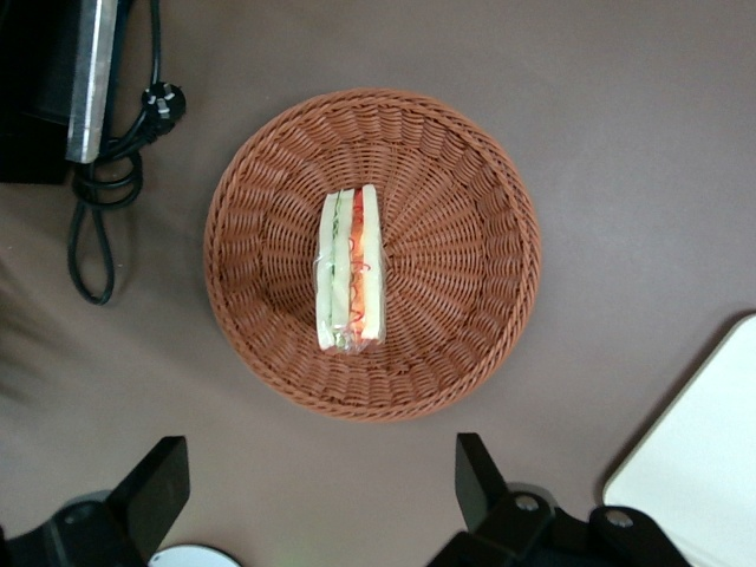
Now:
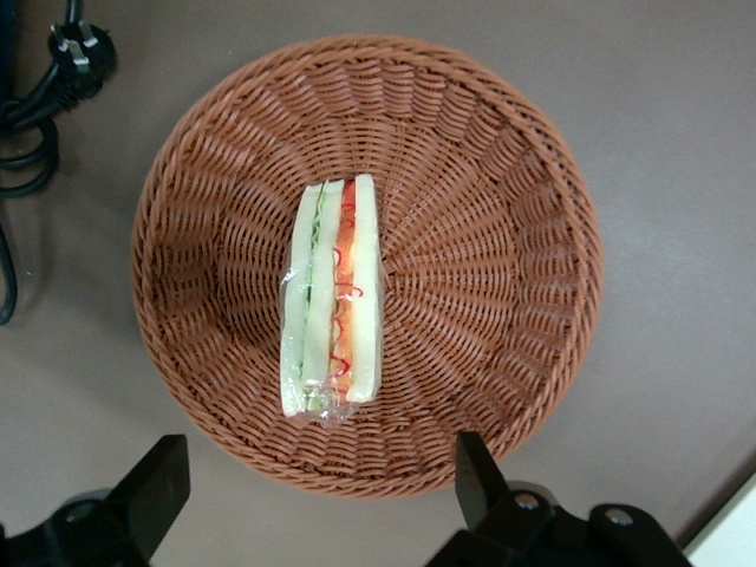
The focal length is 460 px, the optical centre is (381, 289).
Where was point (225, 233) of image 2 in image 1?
[267, 230]
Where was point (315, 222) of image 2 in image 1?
[335, 220]
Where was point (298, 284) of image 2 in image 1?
[325, 263]
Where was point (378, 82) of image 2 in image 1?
[376, 119]
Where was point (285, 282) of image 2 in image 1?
[316, 262]
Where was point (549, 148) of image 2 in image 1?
[499, 162]
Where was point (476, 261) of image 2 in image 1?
[453, 245]
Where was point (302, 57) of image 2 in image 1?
[323, 105]
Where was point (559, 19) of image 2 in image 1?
[508, 65]
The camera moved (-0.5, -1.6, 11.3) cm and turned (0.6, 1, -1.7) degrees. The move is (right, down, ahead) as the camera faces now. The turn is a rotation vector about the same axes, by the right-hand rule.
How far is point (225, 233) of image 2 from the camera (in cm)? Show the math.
In image 1: (267, 230)
Lens distortion: small
Corrected for the turn = (267, 230) rotated by (-0.6, -1, 1.7) degrees = (260, 231)
Shift in x = 260 - 225 = 35 px
Pixels from centre = 260 - 381 = -121 px
Depth = (focal length * move right - pixels from centre * move ahead) / shift = (460 * (-0.5) - (-121) * 11.3) / 35 = (-230 - (-1367.3)) / 35 = 1137.3 / 35 = 32.5 cm
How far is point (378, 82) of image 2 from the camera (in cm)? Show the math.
In image 1: (376, 119)
Lens distortion: small
Corrected for the turn = (376, 119) rotated by (-0.6, -1, 1.7) degrees = (373, 124)
Shift in y = 124 - 82 = 42 px
Pixels from centre = 124 - 289 = -165 px
Depth = (focal length * move down - pixels from centre * move ahead) / shift = (460 * (-1.6) - (-165) * 11.3) / 42 = (-736 - (-1864.5)) / 42 = 1128.5 / 42 = 26.9 cm
